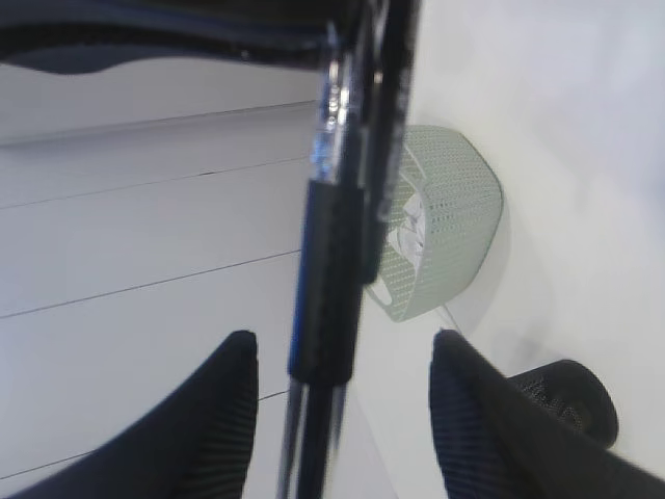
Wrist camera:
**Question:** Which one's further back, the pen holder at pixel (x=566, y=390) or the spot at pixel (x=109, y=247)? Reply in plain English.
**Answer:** Between the pen holder at pixel (x=566, y=390) and the spot at pixel (x=109, y=247), the greater distance from the camera belongs to the spot at pixel (x=109, y=247).

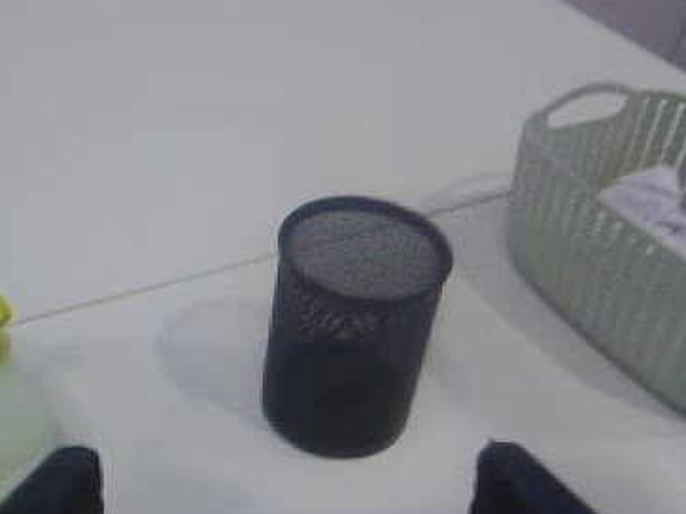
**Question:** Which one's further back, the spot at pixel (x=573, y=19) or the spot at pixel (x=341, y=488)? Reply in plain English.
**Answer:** Between the spot at pixel (x=573, y=19) and the spot at pixel (x=341, y=488), the greater distance from the camera belongs to the spot at pixel (x=573, y=19).

